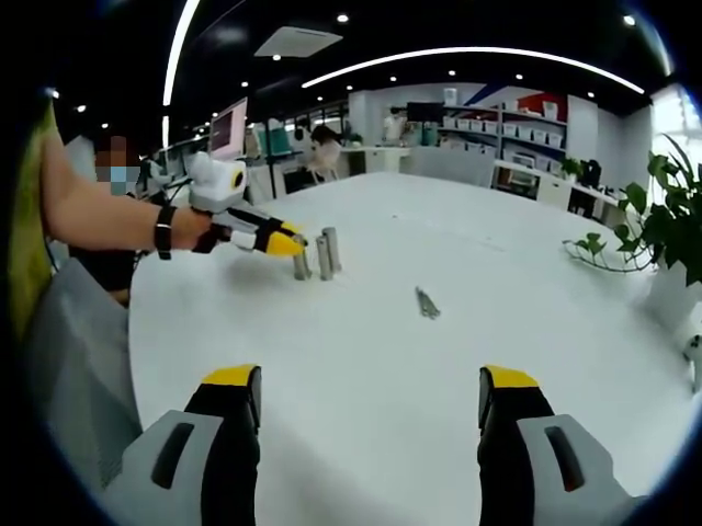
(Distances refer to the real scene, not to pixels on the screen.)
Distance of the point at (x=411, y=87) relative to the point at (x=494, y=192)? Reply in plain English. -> I'd say 544.7 cm.
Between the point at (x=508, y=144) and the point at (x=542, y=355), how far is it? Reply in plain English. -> My estimate is 518.2 cm.
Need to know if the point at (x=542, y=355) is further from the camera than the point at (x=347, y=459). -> Yes
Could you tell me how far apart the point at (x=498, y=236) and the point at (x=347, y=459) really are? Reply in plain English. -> Approximately 47.9 cm.
